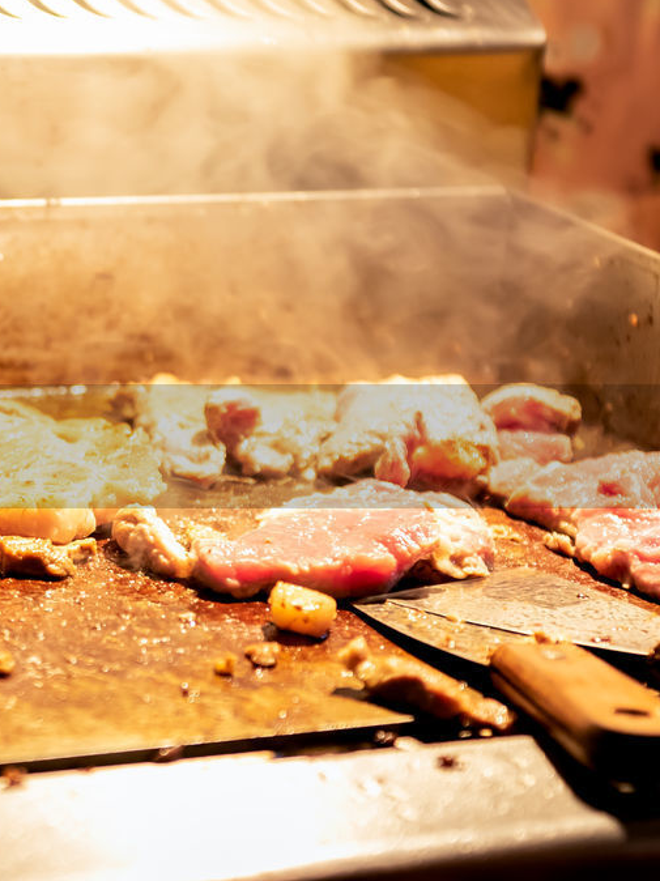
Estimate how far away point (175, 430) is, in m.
1.766
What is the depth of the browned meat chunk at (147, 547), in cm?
159.4
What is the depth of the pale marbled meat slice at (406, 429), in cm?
173.1
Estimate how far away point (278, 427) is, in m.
1.743
